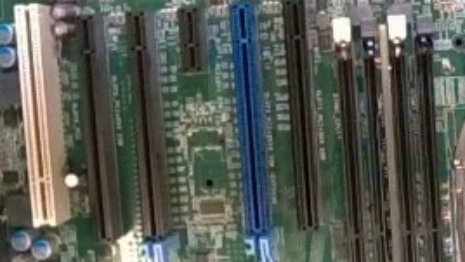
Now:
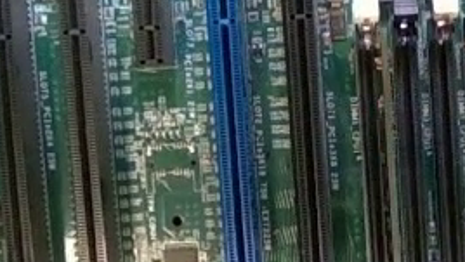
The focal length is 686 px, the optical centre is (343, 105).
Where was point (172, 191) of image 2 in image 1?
[206, 161]
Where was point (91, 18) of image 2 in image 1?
[150, 38]
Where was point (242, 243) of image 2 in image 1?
[256, 197]
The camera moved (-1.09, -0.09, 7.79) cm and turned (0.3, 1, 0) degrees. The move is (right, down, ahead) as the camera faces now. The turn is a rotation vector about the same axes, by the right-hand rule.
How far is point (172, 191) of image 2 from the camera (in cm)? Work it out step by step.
In image 1: (206, 161)
Lens distortion: small
With the camera's turn undone = (206, 161) rotated by (-0.3, -1, 0) degrees = (193, 165)
Shift in y = 165 - 191 = -26 px
Pixels from centre = 165 - 105 = 60 px
Depth = (focal length * move down - pixels from centre * move ahead) / shift = (686 * (-0.09) - 60 * 7.79) / (-26) = (-61.74 - 467.4) / (-26) = -529.14 / (-26) = 20.4 cm
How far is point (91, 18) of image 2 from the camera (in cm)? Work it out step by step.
In image 1: (150, 38)
Lens distortion: small
With the camera's turn undone = (150, 38) rotated by (-0.3, -1, 0) degrees = (137, 41)
Shift in x = 137 - 91 = 46 px
Pixels from centre = 137 - 343 = -206 px
Depth = (focal length * move right - pixels from centre * move ahead) / shift = (686 * (-1.09) - (-206) * 7.79) / 46 = (-747.74 - (-1604.74)) / 46 = 857 / 46 = 18.6 cm
